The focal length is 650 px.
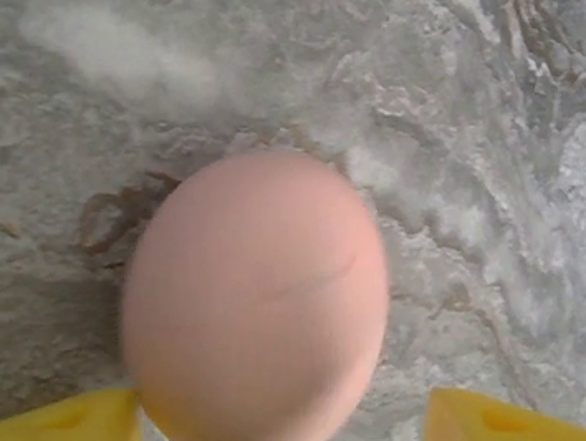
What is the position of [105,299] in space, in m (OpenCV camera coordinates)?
(-0.029, 0.012, 0.100)

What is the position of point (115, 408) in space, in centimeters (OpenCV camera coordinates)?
(-2.3, 2.4, 8.4)

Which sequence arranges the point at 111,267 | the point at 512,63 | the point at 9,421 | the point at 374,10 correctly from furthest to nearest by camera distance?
the point at 512,63
the point at 374,10
the point at 111,267
the point at 9,421

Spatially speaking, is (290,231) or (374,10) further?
(374,10)

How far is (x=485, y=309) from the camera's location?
0.553ft

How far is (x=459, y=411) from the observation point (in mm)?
82

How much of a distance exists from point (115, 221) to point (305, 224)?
0.03 meters

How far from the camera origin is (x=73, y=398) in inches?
3.34

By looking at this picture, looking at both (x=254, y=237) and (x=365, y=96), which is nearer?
(x=254, y=237)

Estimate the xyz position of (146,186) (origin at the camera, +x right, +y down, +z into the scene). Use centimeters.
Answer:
(-2.3, -0.5, 10.2)

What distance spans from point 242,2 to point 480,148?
0.255 feet

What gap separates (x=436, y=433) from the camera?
88 millimetres

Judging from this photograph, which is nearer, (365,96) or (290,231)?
(290,231)

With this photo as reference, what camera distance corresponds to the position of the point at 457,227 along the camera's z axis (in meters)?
0.16

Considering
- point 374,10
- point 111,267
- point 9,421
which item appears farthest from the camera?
point 374,10

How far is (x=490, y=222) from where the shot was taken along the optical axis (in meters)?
0.17

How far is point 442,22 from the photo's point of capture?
0.484 ft

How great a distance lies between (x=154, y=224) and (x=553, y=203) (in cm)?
13.5

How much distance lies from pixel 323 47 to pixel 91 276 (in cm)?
6.1

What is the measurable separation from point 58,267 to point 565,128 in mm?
151

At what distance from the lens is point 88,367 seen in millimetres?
99

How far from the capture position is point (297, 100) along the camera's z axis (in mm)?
121
